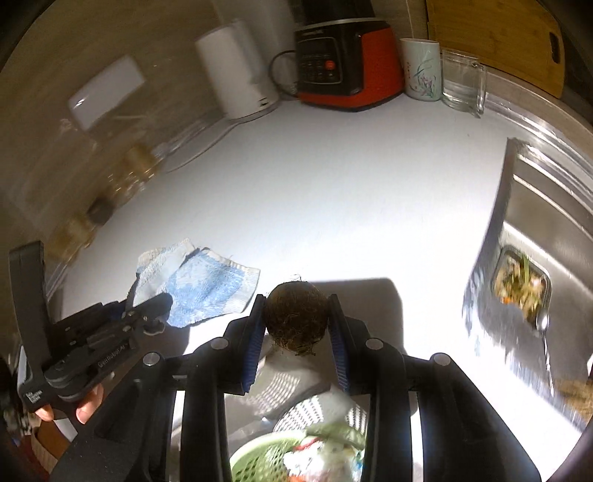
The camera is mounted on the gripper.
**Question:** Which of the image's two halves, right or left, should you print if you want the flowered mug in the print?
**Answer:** right

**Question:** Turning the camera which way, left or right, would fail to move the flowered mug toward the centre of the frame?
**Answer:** left

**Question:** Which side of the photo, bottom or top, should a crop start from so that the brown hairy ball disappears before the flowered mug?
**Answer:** bottom

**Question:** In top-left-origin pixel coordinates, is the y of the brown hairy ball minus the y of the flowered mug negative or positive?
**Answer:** positive

